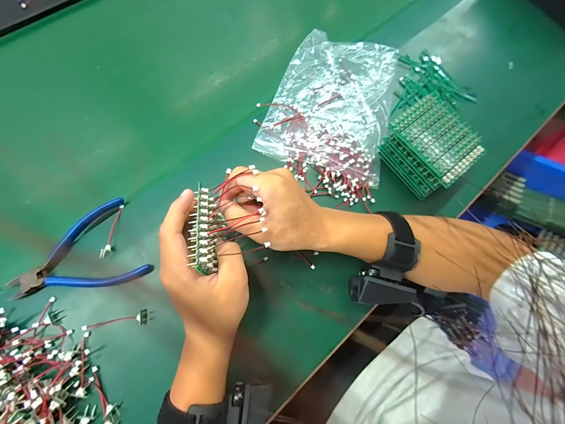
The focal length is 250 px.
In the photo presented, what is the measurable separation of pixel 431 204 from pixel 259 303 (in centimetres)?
26.9

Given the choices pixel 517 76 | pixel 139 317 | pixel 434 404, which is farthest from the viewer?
pixel 517 76

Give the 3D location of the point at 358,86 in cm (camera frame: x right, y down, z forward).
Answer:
(11.6, -19.3, 38.6)

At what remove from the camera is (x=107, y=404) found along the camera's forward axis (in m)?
0.255

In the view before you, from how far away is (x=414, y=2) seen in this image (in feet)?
1.533

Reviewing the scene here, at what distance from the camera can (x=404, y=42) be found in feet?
1.381

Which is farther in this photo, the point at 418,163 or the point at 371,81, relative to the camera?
the point at 371,81

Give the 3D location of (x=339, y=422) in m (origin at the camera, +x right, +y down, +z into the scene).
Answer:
(0.087, 0.323, 0.383)

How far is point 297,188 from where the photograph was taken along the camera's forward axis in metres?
0.237

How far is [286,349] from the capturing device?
275mm

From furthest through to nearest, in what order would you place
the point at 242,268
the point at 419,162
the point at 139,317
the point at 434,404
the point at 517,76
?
the point at 517,76 > the point at 434,404 > the point at 419,162 > the point at 139,317 > the point at 242,268

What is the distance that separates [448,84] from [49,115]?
77.3 centimetres

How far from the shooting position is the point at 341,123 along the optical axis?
366mm

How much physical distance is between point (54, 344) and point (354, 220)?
1.128 feet

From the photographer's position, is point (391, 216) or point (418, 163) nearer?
point (391, 216)

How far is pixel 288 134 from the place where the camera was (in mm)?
354

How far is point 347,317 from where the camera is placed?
292 millimetres

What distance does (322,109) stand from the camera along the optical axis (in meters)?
0.371

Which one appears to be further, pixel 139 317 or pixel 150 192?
pixel 150 192

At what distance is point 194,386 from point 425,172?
332mm

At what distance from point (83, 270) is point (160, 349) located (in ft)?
0.431

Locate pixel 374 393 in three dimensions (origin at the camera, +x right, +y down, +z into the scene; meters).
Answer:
(0.142, 0.283, 0.390)

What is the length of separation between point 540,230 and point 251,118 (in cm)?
88.7
